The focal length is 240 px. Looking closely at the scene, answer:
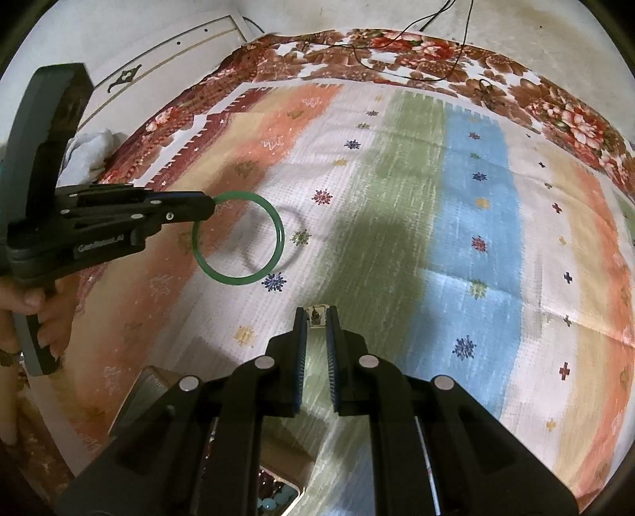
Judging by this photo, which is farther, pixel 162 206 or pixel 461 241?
pixel 461 241

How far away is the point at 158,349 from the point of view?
20.6cm

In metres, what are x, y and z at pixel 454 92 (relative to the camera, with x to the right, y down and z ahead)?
(0.324, -0.389, 0.410)

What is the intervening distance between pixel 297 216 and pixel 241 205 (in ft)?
0.266

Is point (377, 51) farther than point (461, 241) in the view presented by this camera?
Yes

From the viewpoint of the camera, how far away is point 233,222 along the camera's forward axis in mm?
285

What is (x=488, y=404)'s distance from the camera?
146 mm

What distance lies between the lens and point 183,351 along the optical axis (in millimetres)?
207

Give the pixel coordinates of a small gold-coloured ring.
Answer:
(316, 314)

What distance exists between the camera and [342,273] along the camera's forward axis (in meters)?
0.234

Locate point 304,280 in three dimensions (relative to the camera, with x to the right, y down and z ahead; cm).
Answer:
(-1.3, 2.3, 23.5)

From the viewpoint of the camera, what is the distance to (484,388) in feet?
0.507

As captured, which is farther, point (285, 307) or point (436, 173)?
point (436, 173)

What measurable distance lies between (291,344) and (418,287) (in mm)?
163

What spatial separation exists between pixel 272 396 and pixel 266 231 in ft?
0.728

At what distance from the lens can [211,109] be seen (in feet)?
1.609

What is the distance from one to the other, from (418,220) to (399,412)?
23.3 centimetres

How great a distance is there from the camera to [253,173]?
1.074 feet
